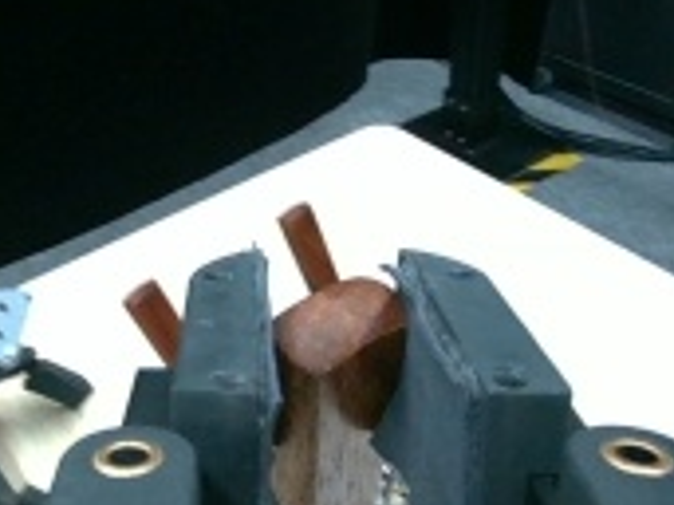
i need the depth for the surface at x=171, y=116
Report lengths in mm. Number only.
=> 1484
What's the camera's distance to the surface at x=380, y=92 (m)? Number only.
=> 1.972
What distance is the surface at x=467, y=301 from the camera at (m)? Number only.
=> 0.095
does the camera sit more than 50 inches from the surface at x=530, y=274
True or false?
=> false
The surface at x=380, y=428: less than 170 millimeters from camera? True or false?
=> true
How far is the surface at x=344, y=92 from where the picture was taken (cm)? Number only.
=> 180.0
